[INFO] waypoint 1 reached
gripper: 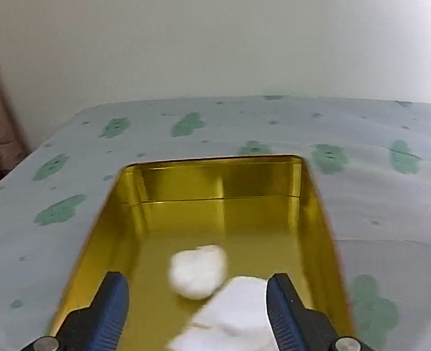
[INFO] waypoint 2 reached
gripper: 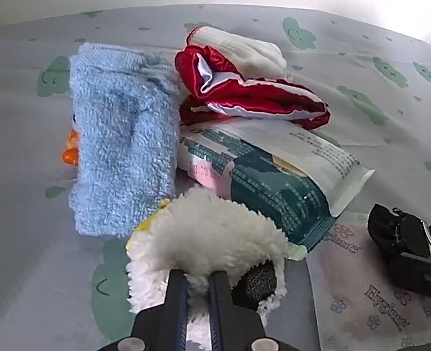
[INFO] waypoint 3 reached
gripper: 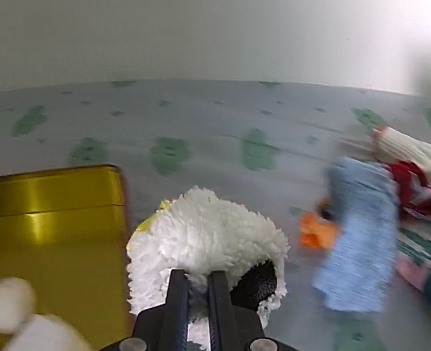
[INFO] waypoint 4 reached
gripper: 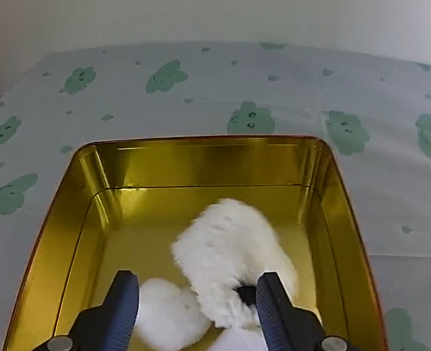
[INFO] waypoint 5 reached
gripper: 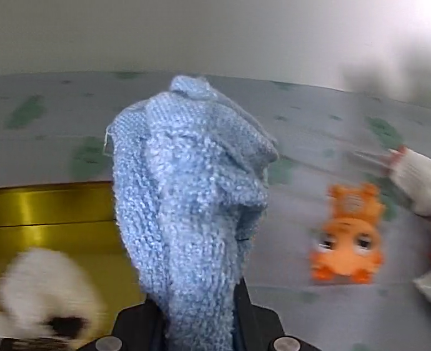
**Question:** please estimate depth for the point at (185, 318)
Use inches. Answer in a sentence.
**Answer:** It's roughly 3.0 inches from the lens.

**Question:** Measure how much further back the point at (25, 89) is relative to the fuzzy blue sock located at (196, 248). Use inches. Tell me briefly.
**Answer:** 13.2 inches farther.

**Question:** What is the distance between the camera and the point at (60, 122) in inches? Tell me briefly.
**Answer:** 14.6 inches or so.

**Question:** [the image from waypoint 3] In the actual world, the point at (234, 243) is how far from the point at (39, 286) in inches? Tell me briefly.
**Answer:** About 7.6 inches.

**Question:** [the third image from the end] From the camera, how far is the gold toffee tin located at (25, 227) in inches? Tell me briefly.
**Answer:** Maybe 10.9 inches.

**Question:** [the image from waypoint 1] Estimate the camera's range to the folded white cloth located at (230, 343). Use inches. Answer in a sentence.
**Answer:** It's 7.0 inches away.

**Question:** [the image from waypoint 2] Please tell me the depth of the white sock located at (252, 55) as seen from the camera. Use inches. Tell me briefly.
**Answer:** Roughly 11.2 inches.

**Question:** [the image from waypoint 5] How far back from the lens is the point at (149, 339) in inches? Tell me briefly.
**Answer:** Somewhere near 2.9 inches.

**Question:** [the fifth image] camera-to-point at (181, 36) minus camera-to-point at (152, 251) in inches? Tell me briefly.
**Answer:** by 13.1 inches

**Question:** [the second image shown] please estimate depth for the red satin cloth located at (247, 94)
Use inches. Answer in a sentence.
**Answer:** The camera is 8.4 inches from the red satin cloth located at (247, 94).

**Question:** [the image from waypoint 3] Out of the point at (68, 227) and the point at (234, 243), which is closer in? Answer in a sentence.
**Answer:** That's the point at (234, 243).

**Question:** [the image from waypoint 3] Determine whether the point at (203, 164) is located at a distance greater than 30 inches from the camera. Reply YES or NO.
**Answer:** NO

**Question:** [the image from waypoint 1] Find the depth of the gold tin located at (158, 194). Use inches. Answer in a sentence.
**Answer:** It's roughly 13.5 inches from the lens.

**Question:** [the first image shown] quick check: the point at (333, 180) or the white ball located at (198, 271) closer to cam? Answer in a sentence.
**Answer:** I'd say the white ball located at (198, 271).

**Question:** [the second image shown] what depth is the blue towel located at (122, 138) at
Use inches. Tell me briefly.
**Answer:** Roughly 6.7 inches from the viewpoint.

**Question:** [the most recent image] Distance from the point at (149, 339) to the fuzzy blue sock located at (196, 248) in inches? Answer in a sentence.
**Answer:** The distance is about 1.0 inches.

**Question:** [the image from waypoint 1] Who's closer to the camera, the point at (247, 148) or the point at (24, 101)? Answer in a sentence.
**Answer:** It looks like the point at (247, 148) is nearer.

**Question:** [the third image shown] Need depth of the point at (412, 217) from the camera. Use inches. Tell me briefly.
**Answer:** Roughly 10.6 inches.

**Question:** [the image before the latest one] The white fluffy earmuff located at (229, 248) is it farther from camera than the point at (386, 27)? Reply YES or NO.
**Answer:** NO

